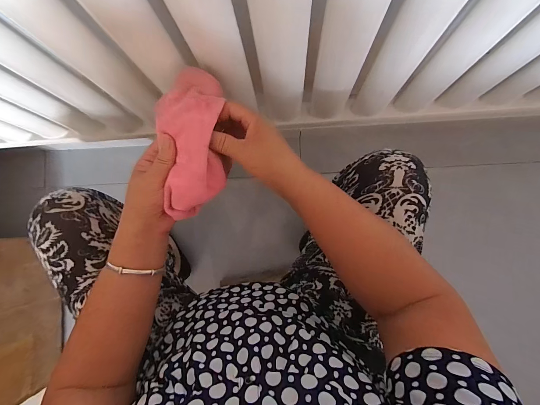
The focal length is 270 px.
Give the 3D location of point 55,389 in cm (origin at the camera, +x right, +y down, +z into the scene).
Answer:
(-22.5, 19.6, 28.6)

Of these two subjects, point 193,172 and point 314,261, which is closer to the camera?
point 193,172

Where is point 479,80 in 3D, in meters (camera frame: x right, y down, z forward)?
(0.311, -0.181, 0.406)

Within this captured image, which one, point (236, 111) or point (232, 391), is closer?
point (232, 391)

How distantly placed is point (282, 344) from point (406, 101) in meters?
0.421

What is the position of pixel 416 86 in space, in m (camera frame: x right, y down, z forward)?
(0.223, -0.178, 0.418)

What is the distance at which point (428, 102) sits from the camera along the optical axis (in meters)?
0.459

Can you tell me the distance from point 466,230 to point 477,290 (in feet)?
0.515

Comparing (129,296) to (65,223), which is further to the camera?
(65,223)

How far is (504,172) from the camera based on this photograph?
0.790 metres

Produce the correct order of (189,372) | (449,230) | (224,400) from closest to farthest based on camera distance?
(224,400) → (189,372) → (449,230)

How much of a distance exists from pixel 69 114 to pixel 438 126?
87.7cm

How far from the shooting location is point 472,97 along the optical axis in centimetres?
45.1

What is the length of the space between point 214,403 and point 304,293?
0.206m

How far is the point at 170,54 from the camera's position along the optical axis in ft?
1.045

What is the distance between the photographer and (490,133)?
2.588ft

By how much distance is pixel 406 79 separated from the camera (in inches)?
15.41

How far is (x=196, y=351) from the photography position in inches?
12.19

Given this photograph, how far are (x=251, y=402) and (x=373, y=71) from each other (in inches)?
16.21

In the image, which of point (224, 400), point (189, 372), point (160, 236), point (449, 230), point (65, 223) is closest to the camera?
point (224, 400)

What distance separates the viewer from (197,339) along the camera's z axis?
0.329 metres

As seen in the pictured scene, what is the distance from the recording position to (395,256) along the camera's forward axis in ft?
0.977

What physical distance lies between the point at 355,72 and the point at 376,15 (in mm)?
97
